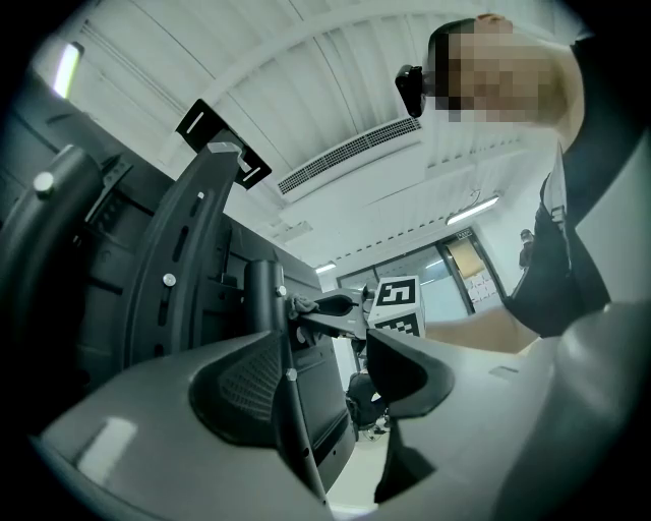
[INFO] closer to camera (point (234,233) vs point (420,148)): point (234,233)
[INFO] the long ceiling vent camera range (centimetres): 113
